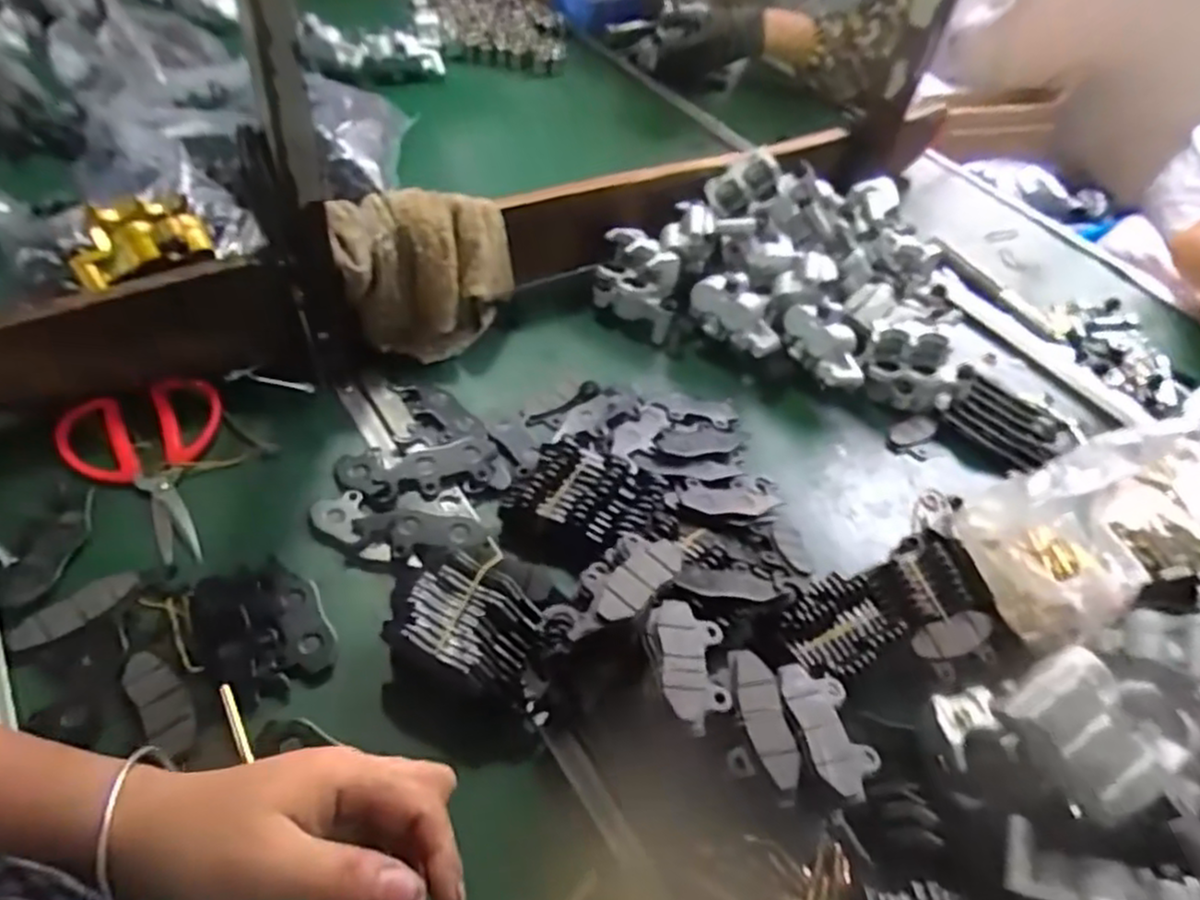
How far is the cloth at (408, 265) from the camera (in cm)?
63.2
